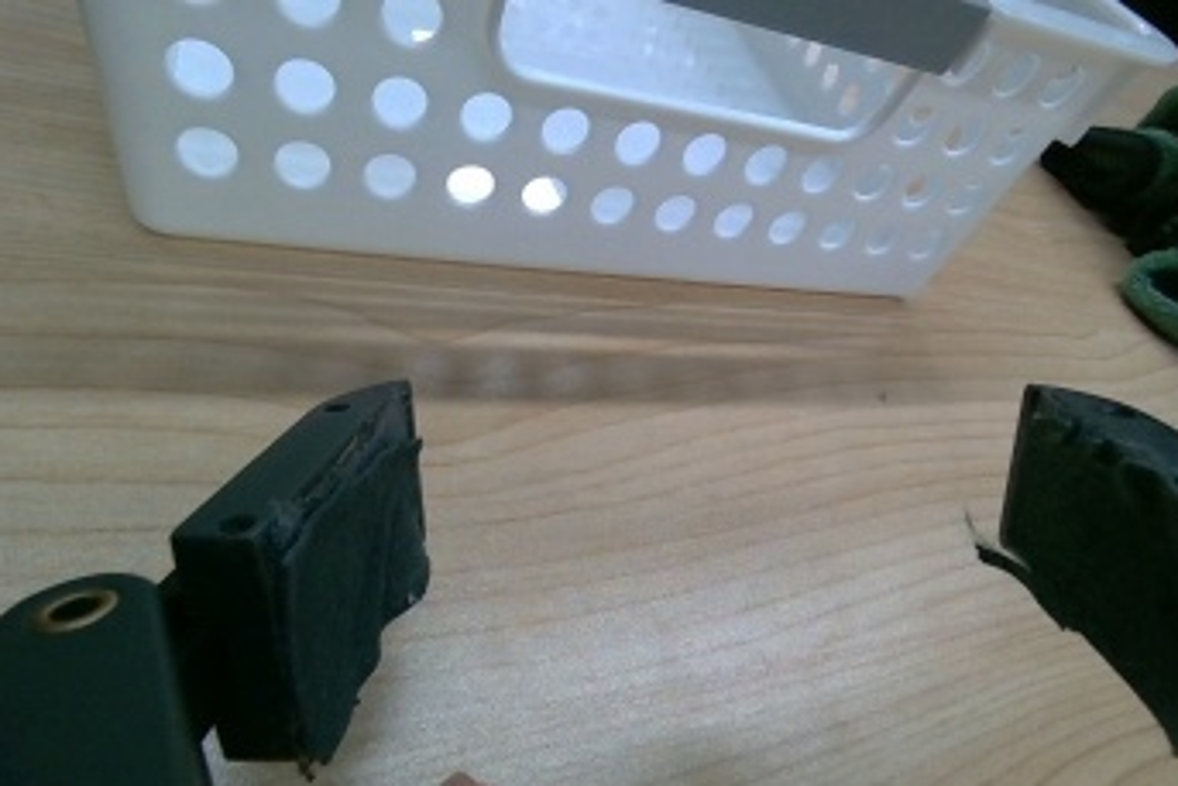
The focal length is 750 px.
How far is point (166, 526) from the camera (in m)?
0.112
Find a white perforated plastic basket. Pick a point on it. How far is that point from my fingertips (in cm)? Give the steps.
Where the fingertips would meet: at (706, 454), depth ≈ 11.2 cm
White perforated plastic basket: at (599, 156), depth ≈ 15.0 cm
Forward = object depth - fingertip depth = 15.0 - 11.2 = 3.8 cm
Right of the fingertips ≈ -1.8 cm
Down from the fingertips ≈ -5.8 cm
Total distance = √(forward² + right² + down²) = √(3.8² + (-1.8)² + (-5.8)²) = 7.2 cm
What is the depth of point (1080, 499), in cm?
8.6
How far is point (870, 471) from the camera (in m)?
0.168
